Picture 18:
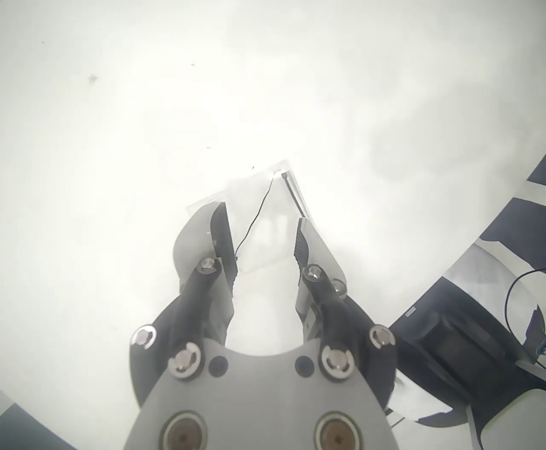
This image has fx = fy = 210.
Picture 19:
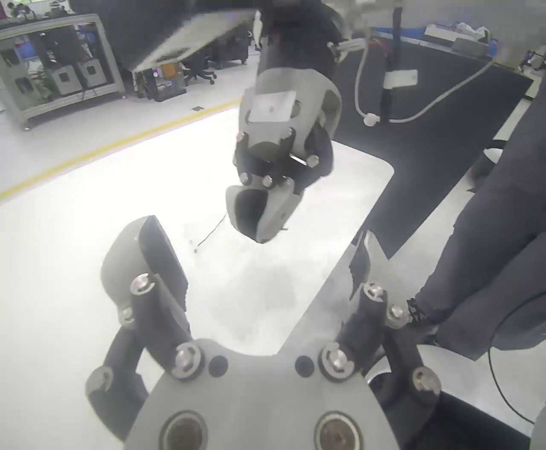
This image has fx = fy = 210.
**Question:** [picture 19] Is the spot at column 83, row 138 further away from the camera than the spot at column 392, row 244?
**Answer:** yes

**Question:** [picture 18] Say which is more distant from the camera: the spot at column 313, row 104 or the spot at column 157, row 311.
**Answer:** The spot at column 157, row 311 is the farther one.

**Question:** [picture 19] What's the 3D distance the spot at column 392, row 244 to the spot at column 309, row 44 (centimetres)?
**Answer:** It comes to 116.0 centimetres.

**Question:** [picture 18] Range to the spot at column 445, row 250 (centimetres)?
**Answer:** Around 21.0 centimetres.

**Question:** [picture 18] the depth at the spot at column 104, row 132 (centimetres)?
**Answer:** Around 20.3 centimetres.

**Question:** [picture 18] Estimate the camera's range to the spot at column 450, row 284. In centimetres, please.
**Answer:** About 58.8 centimetres.

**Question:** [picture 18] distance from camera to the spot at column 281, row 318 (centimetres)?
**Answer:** Close to 23.2 centimetres.

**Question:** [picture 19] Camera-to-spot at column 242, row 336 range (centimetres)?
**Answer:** The spot at column 242, row 336 sits about 25.5 centimetres away.

